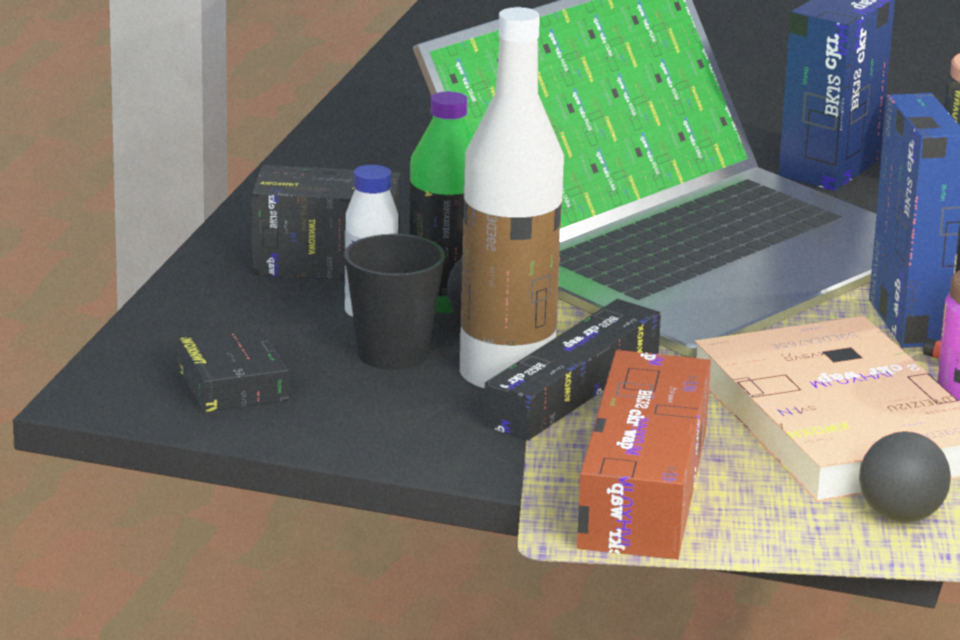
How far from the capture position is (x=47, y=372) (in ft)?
12.598

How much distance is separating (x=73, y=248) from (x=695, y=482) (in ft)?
6.620

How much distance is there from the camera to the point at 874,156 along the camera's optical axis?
2.867 m

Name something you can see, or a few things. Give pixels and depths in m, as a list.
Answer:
- laptop (663,174): 2.753 m
- cup (393,297): 2.421 m

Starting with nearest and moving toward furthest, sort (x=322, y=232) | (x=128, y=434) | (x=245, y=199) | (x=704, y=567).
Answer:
(x=704, y=567)
(x=128, y=434)
(x=322, y=232)
(x=245, y=199)

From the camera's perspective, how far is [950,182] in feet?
8.069

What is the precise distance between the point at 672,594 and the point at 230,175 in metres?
1.279

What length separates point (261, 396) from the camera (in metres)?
2.395

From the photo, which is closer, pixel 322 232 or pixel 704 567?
pixel 704 567

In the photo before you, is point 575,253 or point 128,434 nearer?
point 128,434

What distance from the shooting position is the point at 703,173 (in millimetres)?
2783

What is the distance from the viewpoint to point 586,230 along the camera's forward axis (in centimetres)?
268.4

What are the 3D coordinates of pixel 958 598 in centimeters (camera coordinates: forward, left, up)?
(340.2, -52.9, -30.8)

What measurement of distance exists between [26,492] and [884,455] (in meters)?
1.569

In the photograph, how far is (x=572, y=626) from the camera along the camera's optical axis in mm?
3327

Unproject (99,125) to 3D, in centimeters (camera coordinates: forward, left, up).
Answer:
(457.6, 56.5, 28.9)

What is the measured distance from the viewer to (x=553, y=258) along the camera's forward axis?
2400 mm

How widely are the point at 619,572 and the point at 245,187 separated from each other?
848mm
